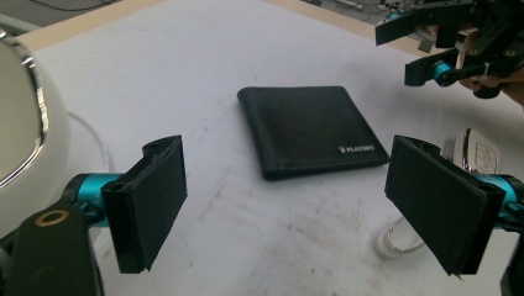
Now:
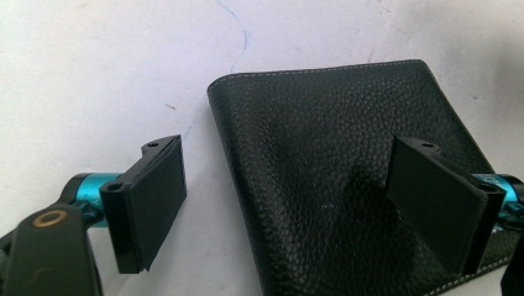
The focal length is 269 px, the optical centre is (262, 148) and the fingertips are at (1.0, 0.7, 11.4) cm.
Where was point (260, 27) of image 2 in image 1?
[263, 73]
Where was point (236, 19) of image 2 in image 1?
[251, 70]
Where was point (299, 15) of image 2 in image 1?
[284, 68]
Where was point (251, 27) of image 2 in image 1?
[258, 73]
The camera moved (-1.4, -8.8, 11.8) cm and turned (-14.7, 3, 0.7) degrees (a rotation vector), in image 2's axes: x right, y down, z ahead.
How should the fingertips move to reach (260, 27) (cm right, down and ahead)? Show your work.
In image 1: (263, 73)
Lens distortion: small
Without the rotation = (263, 73) rotated by (14.7, -3, -0.7) degrees = (247, -9)
Disparity in y = -9 - 27 = -36 px
Pixels from centre = -9 - 148 = -157 px
Depth = (focal length * move down - pixels from centre * move ahead) / disparity = (269 * (-8.8) - (-157) * 11.8) / (-36) = (-2367.2 - (-1852.6)) / (-36) = -514.6 / (-36) = 14.3 cm
Right of the camera = (x - centre x) * depth / focal length = (260 - 262) * 14.3 / 269 = -0.1 cm
Down from the camera = (y - centre y) * depth / focal length = (27 - 148) * 14.3 / 269 = -6.4 cm
From the fingertips = (right, down, depth) - fingertips = (-0.1, -6.4, 14.3) - (1.0, 0.7, 11.4) = (-1.1, -7.1, 2.9) cm
If I closed now, would that point be between the fingertips? no
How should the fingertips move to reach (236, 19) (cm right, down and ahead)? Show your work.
In image 1: (251, 70)
Lens distortion: small
Without the rotation = (251, 70) rotated by (14.7, -3, -0.7) degrees = (233, -13)
Disparity in y = -13 - 19 = -32 px
Pixels from centre = -13 - 148 = -161 px
Depth = (focal length * move down - pixels from centre * move ahead) / disparity = (269 * (-8.8) - (-161) * 11.8) / (-32) = (-2367.2 - (-1899.8)) / (-32) = -467.4 / (-32) = 14.6 cm
Right of the camera = (x - centre x) * depth / focal length = (236 - 262) * 14.6 / 269 = -1.4 cm
Down from the camera = (y - centre y) * depth / focal length = (19 - 148) * 14.6 / 269 = -7.0 cm
From the fingertips = (right, down, depth) - fingertips = (-1.4, -7.0, 14.6) - (1.0, 0.7, 11.4) = (-2.4, -7.7, 3.2) cm
If I closed now, would that point be between the fingertips? no
